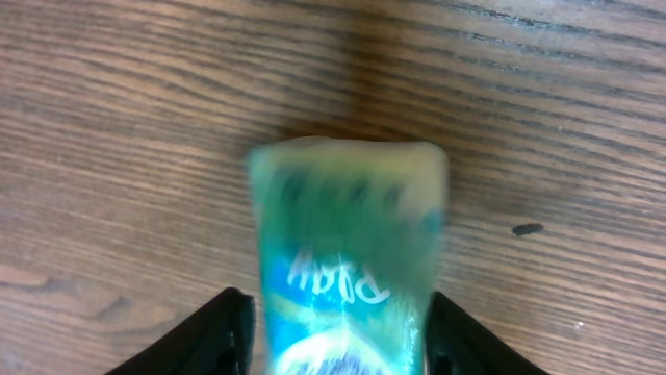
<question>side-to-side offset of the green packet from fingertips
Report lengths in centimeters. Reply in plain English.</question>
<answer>I'd say 0.5 cm to the right.</answer>
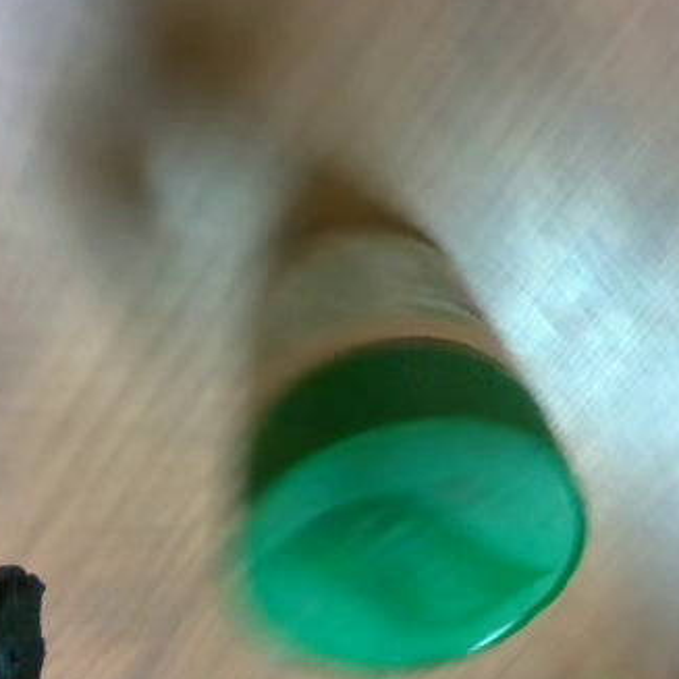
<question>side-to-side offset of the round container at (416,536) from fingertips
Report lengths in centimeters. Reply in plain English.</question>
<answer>I'd say 0.4 cm to the right.</answer>
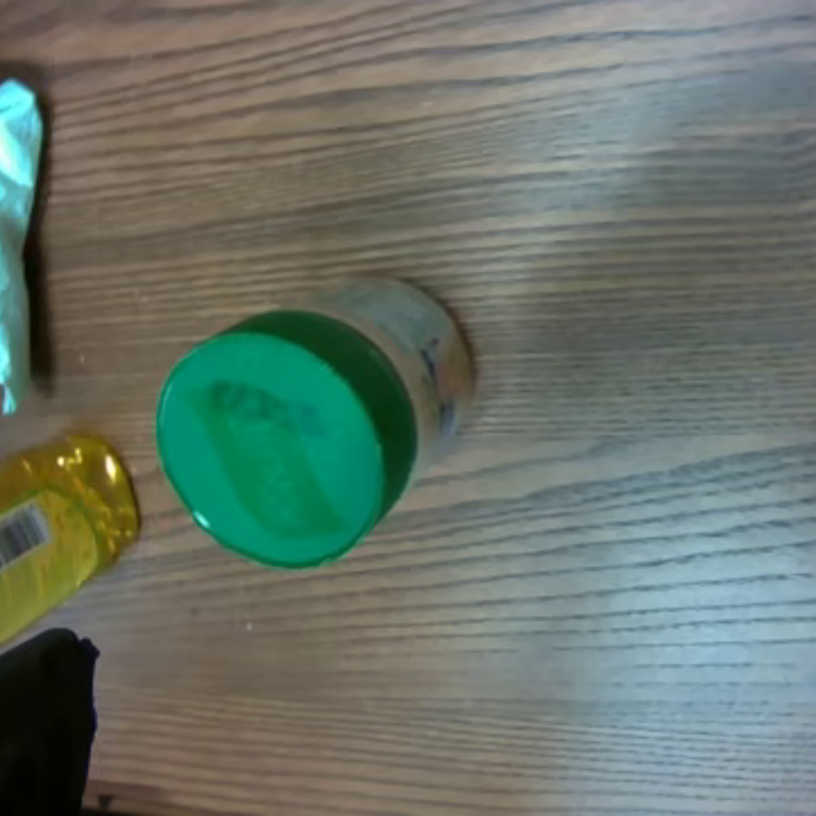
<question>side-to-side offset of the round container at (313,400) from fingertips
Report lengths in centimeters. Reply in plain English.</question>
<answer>I'd say 4.0 cm to the left.</answer>
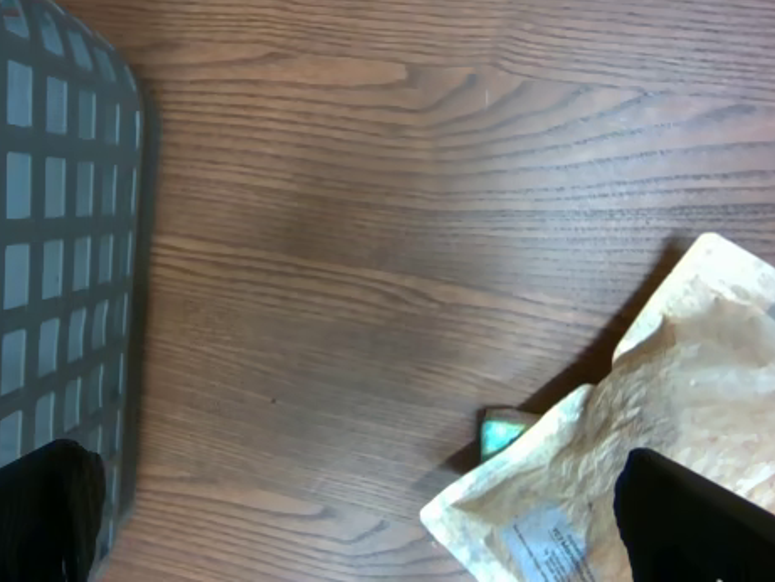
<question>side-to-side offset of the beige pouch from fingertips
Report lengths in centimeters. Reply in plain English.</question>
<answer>I'd say 17.2 cm to the right.</answer>
